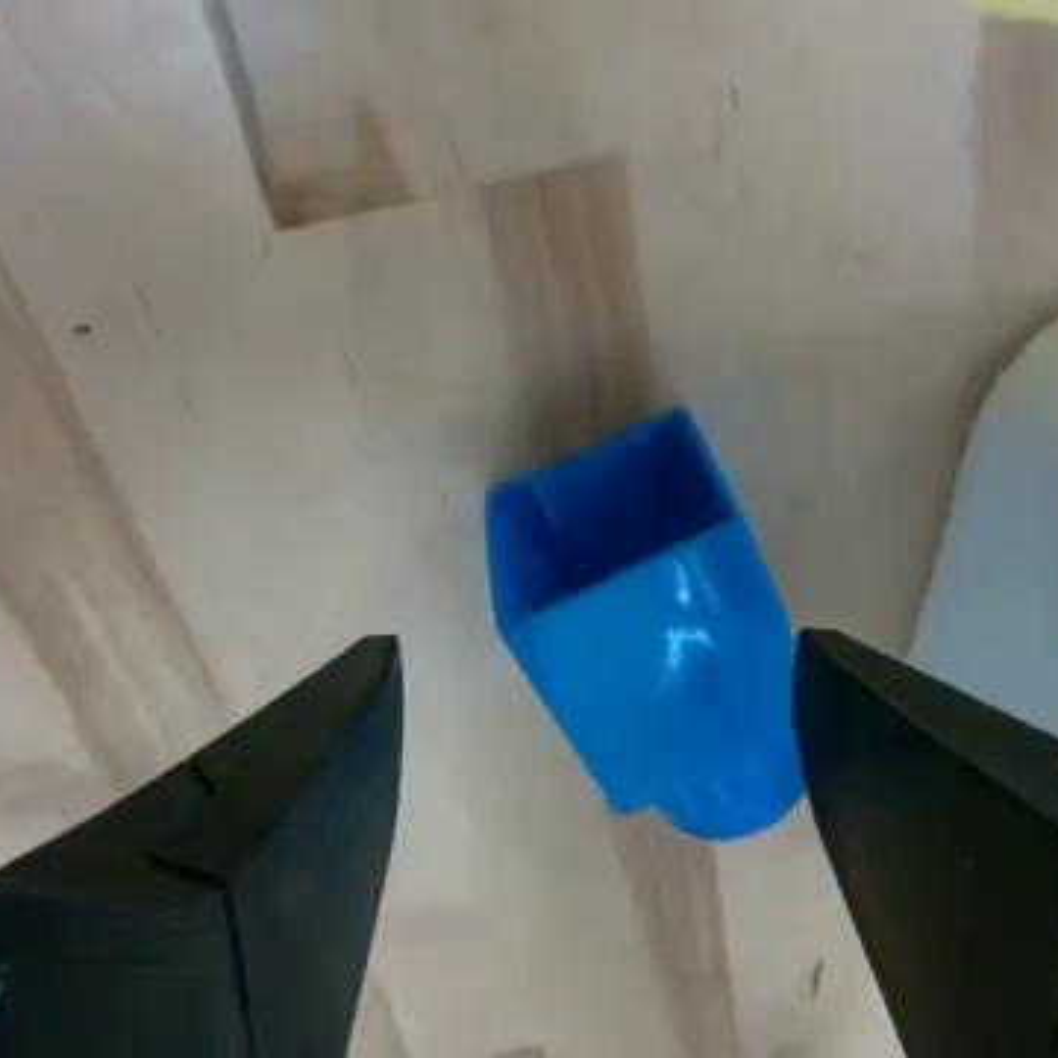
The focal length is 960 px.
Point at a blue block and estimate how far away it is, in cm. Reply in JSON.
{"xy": [639, 615], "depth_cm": 11.4}
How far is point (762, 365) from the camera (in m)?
0.135
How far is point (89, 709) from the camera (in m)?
0.154
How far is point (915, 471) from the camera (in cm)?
14.8
